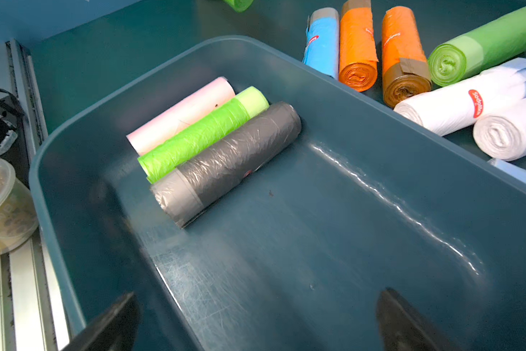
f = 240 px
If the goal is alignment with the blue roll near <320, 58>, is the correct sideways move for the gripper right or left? right
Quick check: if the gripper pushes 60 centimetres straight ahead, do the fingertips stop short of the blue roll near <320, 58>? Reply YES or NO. NO
